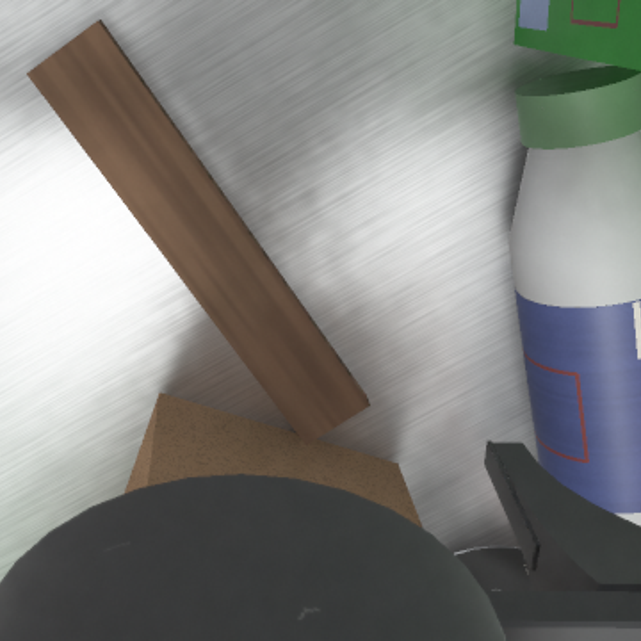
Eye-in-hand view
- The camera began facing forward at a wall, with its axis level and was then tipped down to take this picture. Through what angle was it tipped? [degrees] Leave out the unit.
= 69
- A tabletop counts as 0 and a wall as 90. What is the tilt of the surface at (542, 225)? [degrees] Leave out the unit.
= 61
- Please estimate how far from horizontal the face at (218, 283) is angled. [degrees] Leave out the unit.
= 0
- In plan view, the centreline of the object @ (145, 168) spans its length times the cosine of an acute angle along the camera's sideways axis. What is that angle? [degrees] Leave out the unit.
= 57
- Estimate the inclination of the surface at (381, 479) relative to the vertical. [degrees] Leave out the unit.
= 0
